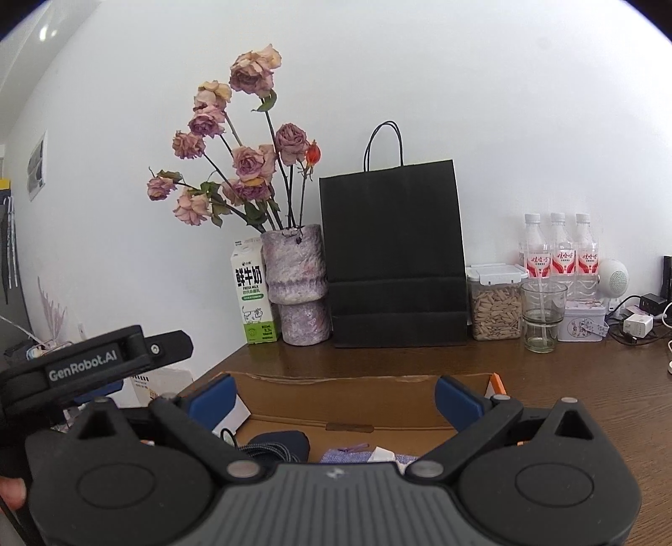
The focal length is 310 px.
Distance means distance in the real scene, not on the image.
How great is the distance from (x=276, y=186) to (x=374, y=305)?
306 mm

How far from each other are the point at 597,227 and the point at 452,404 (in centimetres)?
66.6

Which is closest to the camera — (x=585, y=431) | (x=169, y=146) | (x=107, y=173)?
(x=585, y=431)

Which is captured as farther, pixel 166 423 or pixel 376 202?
pixel 376 202

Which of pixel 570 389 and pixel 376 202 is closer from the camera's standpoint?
pixel 570 389

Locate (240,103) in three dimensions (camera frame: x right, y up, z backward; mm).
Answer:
(-248, 512, -654)

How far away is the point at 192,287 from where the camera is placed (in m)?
0.846

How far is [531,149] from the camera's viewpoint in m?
0.493

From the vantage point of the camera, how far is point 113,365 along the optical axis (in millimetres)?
106

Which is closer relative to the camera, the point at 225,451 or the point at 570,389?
the point at 225,451

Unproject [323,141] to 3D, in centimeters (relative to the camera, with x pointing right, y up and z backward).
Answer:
(-3.0, 35.7, -62.5)

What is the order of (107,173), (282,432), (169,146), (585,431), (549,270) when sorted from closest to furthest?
(585,431)
(282,432)
(549,270)
(169,146)
(107,173)

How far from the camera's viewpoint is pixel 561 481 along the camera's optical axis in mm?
42

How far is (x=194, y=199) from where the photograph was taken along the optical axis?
518 millimetres

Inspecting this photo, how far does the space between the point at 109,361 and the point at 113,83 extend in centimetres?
137.5

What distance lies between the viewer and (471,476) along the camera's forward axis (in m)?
0.051

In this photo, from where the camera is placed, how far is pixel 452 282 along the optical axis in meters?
0.514

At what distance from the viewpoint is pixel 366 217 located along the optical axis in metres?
0.546

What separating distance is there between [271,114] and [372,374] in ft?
2.047

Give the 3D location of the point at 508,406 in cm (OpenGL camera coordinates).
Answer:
(5.1, -3.1, -7.9)

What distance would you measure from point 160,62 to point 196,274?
0.763 metres

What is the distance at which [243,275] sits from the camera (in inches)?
26.02

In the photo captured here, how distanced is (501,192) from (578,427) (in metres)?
0.604
